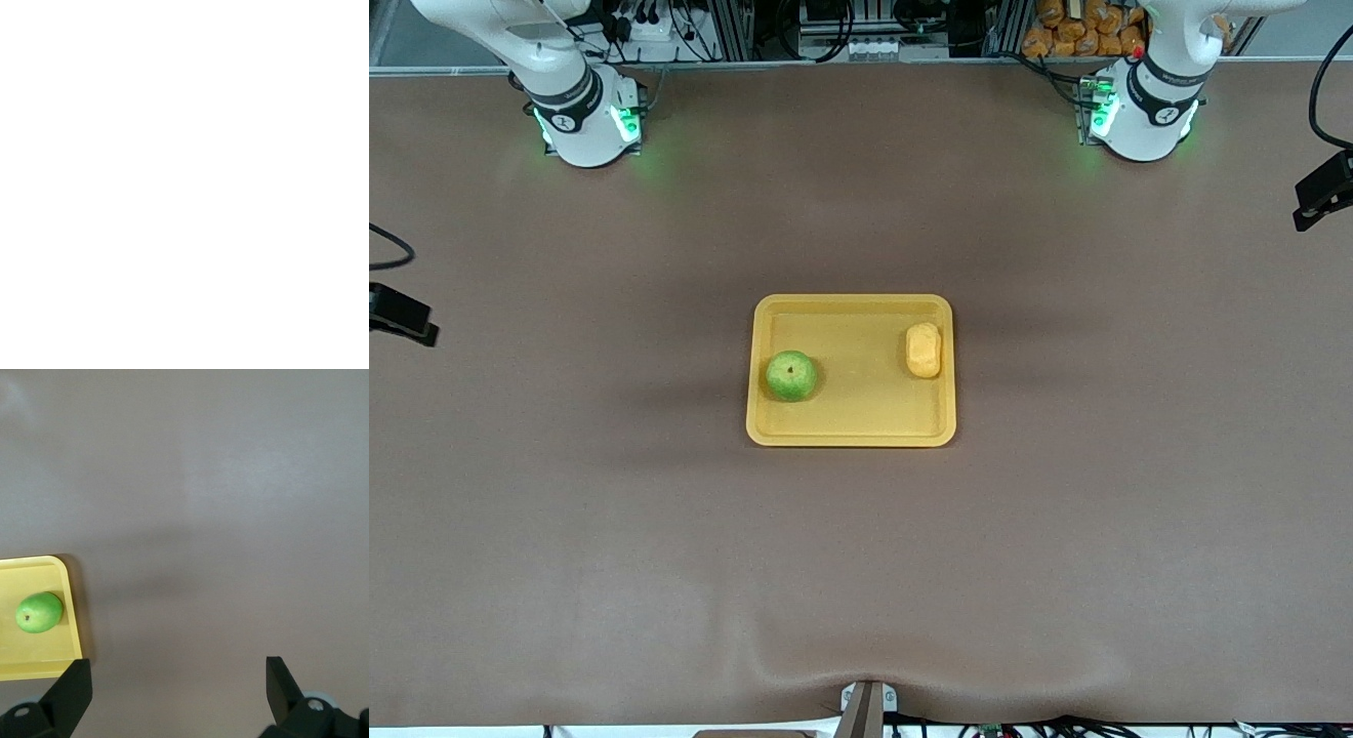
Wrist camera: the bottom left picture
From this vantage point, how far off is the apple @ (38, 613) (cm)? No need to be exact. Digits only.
58

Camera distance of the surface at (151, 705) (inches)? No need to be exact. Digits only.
26

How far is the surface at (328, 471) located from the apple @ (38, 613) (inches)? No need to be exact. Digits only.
24

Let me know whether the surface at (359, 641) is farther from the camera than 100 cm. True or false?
false

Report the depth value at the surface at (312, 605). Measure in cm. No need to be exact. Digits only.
60

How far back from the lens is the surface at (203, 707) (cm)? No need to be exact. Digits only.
66

